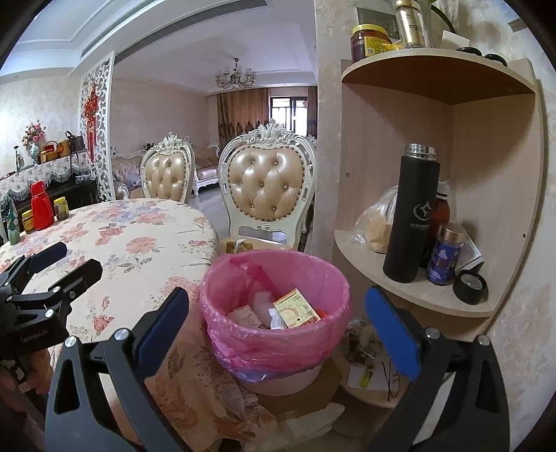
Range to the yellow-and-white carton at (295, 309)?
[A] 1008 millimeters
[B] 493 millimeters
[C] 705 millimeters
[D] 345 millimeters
D
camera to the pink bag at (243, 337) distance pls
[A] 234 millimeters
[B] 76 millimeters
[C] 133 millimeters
A
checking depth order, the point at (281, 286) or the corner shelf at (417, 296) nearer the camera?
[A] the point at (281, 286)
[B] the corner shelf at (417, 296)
B
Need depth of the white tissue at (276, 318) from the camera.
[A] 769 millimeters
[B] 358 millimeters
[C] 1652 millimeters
B
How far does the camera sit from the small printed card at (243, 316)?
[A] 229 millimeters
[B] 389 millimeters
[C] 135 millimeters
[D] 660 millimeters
B
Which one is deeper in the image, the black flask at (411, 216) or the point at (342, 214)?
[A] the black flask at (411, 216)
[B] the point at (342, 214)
B
